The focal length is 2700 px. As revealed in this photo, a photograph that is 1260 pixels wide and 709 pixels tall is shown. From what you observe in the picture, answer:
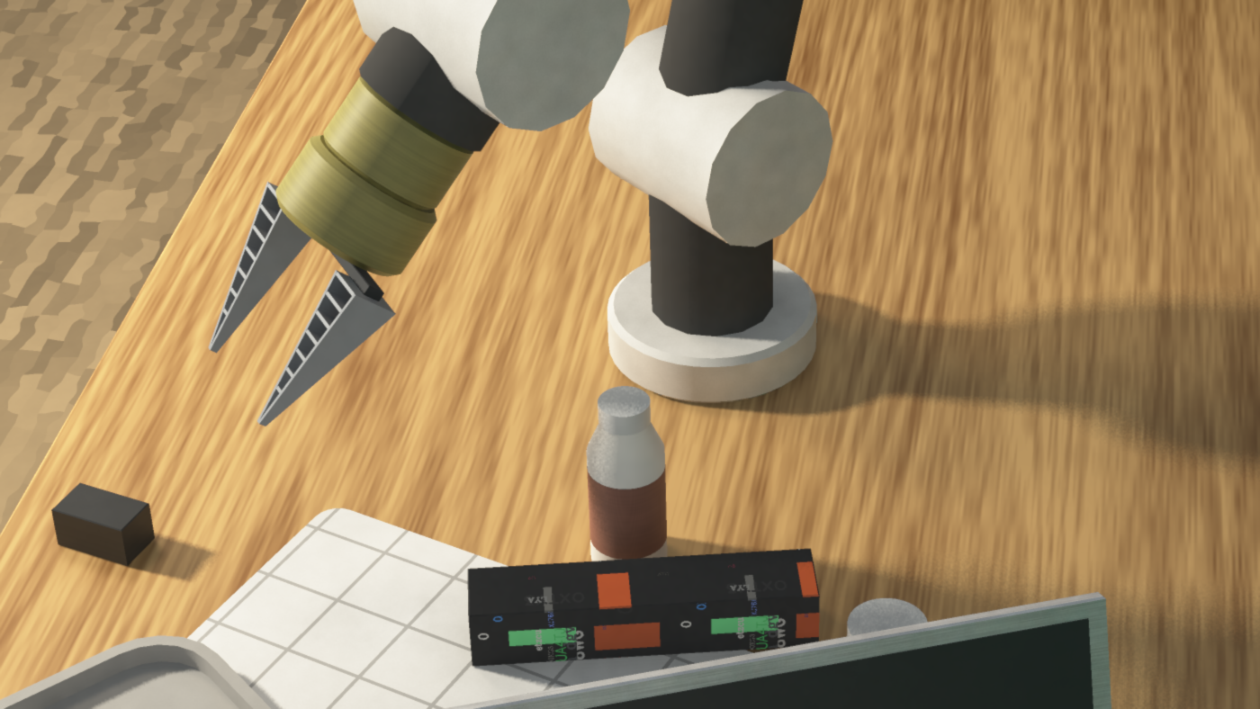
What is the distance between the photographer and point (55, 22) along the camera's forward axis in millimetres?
3888

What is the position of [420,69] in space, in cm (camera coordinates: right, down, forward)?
(-11.1, -15.2, 143.6)

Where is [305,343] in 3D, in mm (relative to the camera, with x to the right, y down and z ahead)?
(-177, -6, 1470)

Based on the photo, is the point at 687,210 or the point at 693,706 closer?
the point at 693,706

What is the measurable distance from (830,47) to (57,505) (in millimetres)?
775

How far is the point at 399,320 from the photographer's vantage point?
5.926 ft

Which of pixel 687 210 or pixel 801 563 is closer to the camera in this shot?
pixel 801 563

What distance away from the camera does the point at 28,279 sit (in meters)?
3.332

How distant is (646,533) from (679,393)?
0.569ft

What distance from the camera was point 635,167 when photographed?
166.8 centimetres

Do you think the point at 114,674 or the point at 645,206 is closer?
the point at 114,674

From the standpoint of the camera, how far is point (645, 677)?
3.956 ft

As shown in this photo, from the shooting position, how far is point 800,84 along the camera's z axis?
205.5 cm

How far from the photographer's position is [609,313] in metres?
1.749

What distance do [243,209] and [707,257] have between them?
0.407 metres

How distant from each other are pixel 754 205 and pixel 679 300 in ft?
0.313

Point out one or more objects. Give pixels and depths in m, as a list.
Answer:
- bottle [626,480]: 1.537 m
- block [103,524]: 1.590 m

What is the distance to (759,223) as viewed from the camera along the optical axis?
1.660 meters
